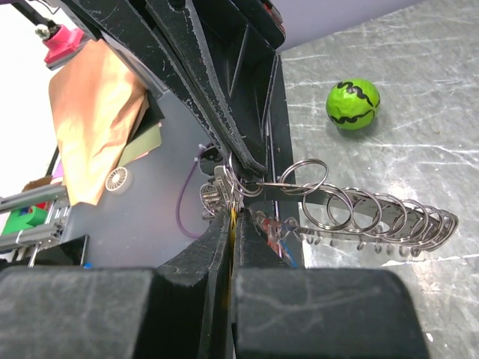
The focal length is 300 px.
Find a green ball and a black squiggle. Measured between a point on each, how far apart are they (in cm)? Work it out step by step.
Green ball: at (353, 101), depth ≈ 44.2 cm
Black squiggle: at (349, 120), depth ≈ 45.7 cm
Gap in the image plane ≈ 2.5 cm
Depth gap = 45.7 - 44.2 = 1.5 cm
Straight-line distance = sqrt(gap in the image plane^2 + depth gap^2) = sqrt(2.5^2 + 1.5^2) = 2.9 cm
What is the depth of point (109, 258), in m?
0.57
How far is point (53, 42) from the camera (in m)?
1.11
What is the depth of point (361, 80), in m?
0.45
